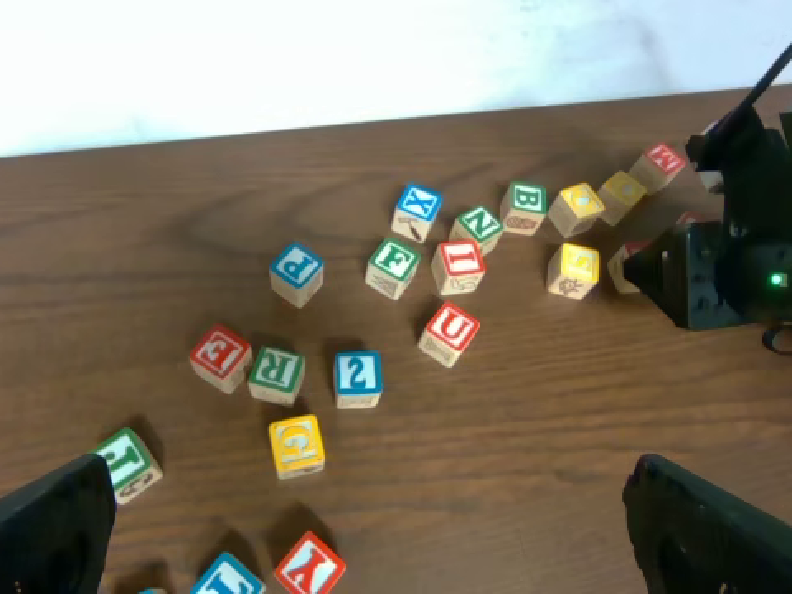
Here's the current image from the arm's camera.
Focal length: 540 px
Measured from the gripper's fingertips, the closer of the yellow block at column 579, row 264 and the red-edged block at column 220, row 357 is the red-edged block.
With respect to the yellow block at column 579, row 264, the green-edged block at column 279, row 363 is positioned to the left in the frame.
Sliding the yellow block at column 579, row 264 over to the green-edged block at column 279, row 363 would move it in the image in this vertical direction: down.
